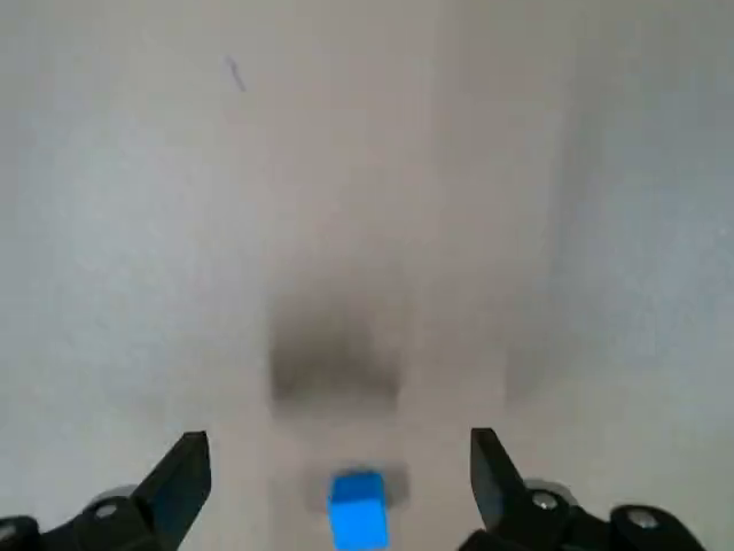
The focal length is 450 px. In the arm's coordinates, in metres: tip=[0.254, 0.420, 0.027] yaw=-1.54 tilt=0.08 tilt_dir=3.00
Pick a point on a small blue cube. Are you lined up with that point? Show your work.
Small blue cube: at (358, 510)
Going straight down, the gripper lands at: (348, 400)
Gap right in the image ≈ 0.004 m
Gap up in the image ≈ -0.040 m
Image right, in the arm's axes = (cos(yaw), sin(yaw)) = (cos(-1.54), sin(-1.54)) = (0.031, -1.000)
Image up, in the arm's axes = (-sin(yaw), cos(yaw)) = (1.000, 0.031)
Move = gap right * image right + gap up * image up = 0.004 * (0.031, -1.000) + (-0.040) * (1.000, 0.031) = (-0.040, -0.005) m
New position = tip + move = (0.254, 0.420) + (-0.040, -0.005) = (0.214, 0.415) m
Distance to move = sqrt((-0.040)^2 + (-0.005)^2) = 0.040 m
Lined up (within 0.02 m)? 0.040 >= 0.02, so no
